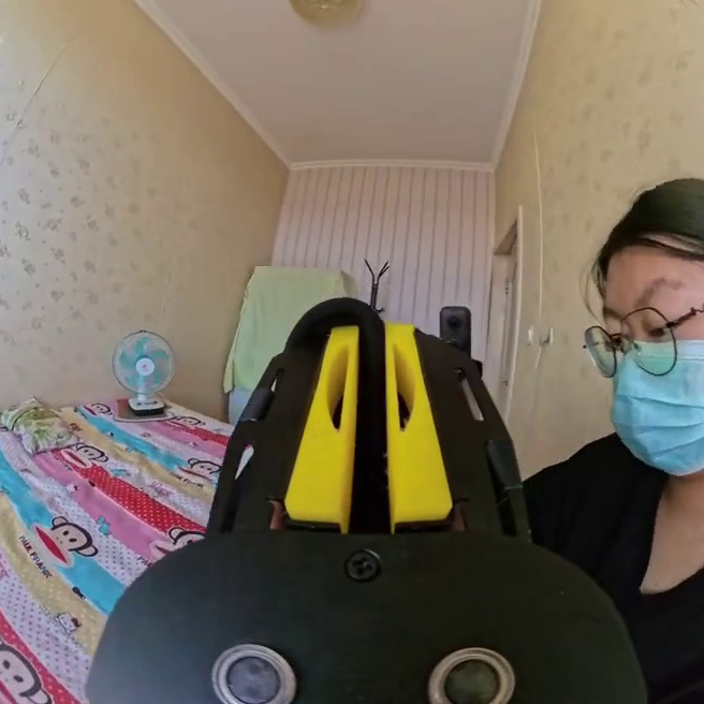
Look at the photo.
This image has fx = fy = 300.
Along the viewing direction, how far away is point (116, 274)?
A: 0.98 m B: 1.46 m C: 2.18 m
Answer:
B: 1.46 m
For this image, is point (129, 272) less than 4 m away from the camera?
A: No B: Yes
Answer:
B: Yes
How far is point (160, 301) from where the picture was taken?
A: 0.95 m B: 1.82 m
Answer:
B: 1.82 m
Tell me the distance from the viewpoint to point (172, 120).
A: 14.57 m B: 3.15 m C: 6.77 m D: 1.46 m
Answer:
D: 1.46 m
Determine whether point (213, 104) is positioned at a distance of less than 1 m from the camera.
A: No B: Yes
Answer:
A: No
